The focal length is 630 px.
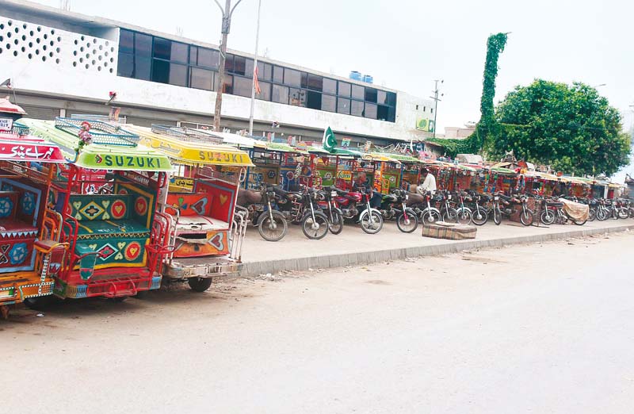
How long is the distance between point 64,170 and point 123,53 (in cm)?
2189

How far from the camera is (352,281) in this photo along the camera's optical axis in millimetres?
10953

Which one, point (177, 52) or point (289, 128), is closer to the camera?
point (177, 52)

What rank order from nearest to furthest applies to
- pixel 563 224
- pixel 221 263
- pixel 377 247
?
pixel 221 263 → pixel 377 247 → pixel 563 224

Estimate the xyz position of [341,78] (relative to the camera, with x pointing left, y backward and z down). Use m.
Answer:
(-1.53, -39.88, -8.14)

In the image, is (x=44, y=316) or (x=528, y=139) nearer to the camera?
(x=44, y=316)

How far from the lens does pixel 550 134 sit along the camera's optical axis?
1542 inches

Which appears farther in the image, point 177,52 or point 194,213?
point 177,52

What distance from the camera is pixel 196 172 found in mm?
10352

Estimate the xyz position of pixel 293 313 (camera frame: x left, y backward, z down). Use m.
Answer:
(0.30, -8.04, 1.36)

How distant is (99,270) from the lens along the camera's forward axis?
7379 millimetres

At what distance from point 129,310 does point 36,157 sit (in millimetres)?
2293

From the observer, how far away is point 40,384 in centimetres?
486

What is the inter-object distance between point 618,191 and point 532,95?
27.0 ft

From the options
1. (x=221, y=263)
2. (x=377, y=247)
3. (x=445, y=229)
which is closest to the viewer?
(x=221, y=263)

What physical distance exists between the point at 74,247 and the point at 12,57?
20.2 m

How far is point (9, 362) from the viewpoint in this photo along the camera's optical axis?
531 cm

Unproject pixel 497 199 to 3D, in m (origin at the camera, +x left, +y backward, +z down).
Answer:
(-6.95, -24.30, -0.29)

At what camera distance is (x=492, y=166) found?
27094mm

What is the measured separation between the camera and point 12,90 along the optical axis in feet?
75.0

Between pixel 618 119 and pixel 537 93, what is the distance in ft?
17.4

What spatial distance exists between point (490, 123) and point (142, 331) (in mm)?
37996

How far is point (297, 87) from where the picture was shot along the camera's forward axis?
3722 centimetres
